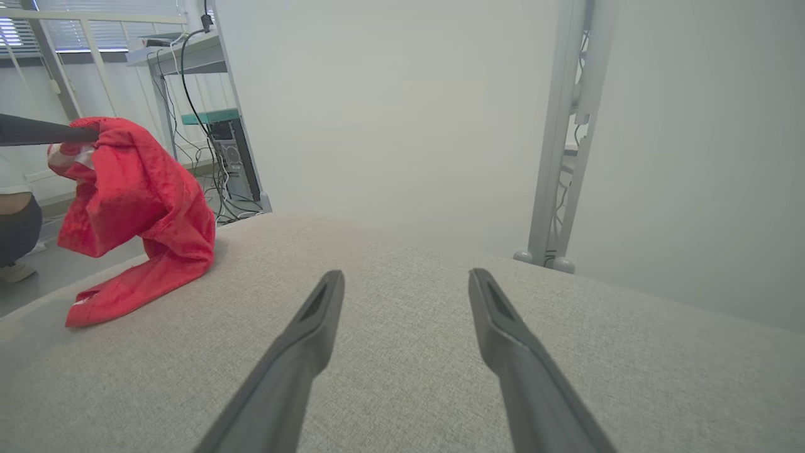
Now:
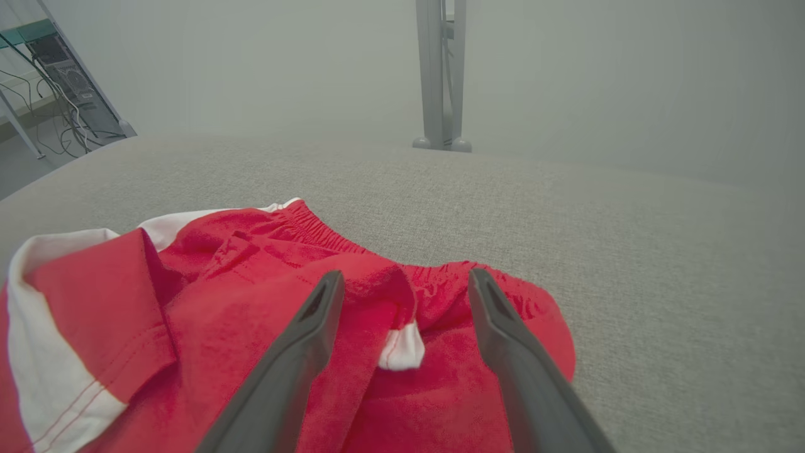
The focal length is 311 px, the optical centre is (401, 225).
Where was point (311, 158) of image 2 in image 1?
[441, 259]
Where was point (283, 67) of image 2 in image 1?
[407, 172]
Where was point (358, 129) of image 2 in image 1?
[461, 232]
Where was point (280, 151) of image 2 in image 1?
[411, 247]
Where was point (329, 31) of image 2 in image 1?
[455, 150]
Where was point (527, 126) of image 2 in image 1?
[642, 258]
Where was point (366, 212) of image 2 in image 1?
hidden
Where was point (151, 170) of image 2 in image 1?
[302, 243]
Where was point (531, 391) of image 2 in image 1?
on the gripper
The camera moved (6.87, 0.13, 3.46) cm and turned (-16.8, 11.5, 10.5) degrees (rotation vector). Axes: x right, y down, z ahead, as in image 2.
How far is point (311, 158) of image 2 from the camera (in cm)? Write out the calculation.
Match in image 1: (441, 259)
Lens distortion: small
With the camera's turn undone = (441, 259) rotated by (16.8, -11.5, -10.5) degrees = (375, 165)
Parallax in x = 375 - 311 = 64 px
Pixels from centre = 375 - 401 = -26 px
Depth = (focal length * move right - pixels from centre * move ahead) / parallax = (311 * 6.87 - (-26) * 3.46) / 64 = (2136.57 - (-89.96)) / 64 = 2226.53 / 64 = 34.8 cm
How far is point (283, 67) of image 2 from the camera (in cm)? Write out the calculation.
Match in image 1: (407, 172)
Lens distortion: small
With the camera's turn undone = (407, 172) rotated by (16.8, -11.5, -10.5) degrees = (321, 74)
Parallax in x = 321 - 283 = 38 px
Pixels from centre = 321 - 401 = -80 px
Depth = (focal length * move right - pixels from centre * move ahead) / parallax = (311 * 6.87 - (-80) * 3.46) / 38 = (2136.57 - (-276.8)) / 38 = 2413.37 / 38 = 63.5 cm
